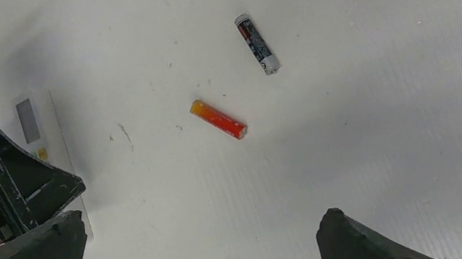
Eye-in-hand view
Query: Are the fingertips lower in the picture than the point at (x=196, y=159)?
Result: Yes.
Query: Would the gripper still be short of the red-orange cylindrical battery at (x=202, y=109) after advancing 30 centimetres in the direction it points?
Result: No.
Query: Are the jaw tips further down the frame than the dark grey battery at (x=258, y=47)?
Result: Yes.
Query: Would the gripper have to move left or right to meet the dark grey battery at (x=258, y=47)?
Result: Right.
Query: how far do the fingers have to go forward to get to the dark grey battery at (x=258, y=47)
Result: Approx. 15.0 centimetres.
